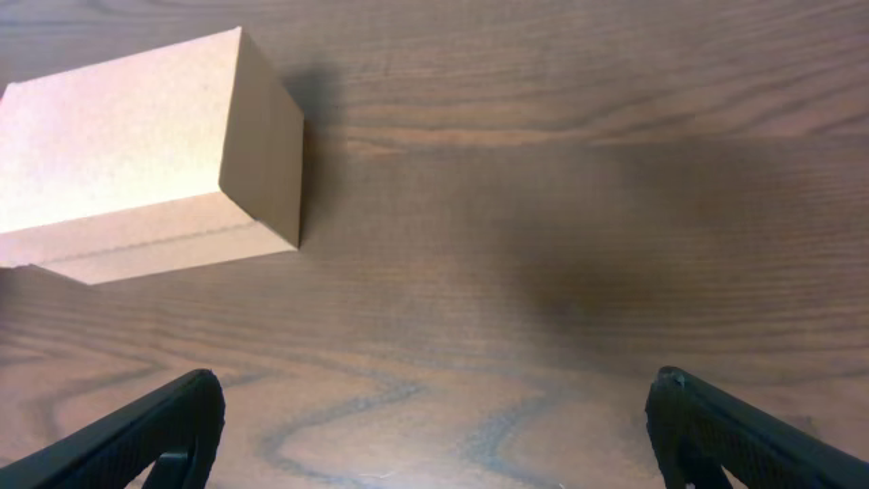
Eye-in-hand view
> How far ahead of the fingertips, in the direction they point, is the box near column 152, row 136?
20.6 cm.
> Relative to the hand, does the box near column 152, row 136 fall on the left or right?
Left.
